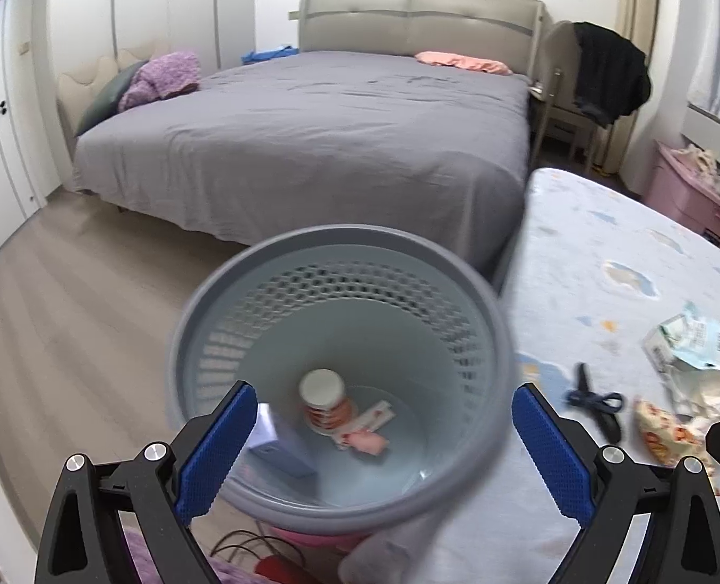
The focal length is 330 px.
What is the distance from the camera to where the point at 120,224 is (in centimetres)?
123.1

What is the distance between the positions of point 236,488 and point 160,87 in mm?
1594

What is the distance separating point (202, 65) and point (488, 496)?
3.11 meters

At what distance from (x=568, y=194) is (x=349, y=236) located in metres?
0.38

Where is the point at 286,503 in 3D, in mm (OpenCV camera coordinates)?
(-43, 116, 150)

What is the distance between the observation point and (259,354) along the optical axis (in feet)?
1.11

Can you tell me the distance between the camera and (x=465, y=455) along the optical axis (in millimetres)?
158

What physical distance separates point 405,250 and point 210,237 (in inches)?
39.54

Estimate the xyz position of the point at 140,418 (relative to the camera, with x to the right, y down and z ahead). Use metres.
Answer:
(-0.546, 0.305, 0.626)

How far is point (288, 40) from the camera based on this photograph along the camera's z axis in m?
2.24

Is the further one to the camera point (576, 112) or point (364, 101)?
point (576, 112)

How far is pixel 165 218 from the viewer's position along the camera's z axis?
834mm

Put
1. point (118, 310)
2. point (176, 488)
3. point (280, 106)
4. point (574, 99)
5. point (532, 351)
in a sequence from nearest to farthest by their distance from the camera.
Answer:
point (176, 488)
point (532, 351)
point (280, 106)
point (118, 310)
point (574, 99)

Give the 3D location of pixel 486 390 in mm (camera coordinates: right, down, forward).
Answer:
(88, 70, 209)

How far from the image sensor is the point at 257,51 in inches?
92.36

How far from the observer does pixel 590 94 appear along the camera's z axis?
0.95 meters

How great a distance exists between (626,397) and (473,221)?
0.32m

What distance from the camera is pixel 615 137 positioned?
144.2 centimetres

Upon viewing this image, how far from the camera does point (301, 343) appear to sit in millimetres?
383

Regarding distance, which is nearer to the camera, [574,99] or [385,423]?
[385,423]

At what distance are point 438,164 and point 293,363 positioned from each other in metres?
0.34

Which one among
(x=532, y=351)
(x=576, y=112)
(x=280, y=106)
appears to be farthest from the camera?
(x=576, y=112)

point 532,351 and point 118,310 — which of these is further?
point 118,310
